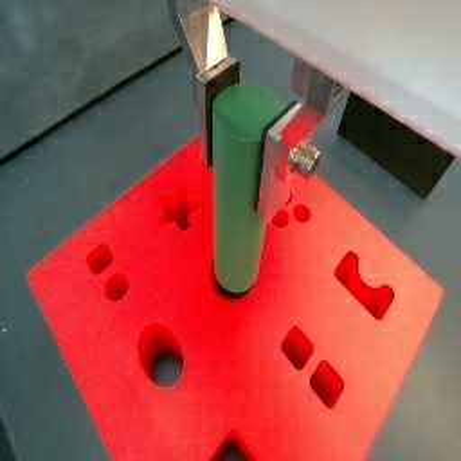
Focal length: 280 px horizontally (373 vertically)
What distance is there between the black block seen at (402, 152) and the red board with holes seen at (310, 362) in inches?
Around 9.1 inches.

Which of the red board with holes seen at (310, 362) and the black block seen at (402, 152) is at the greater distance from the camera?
The black block.

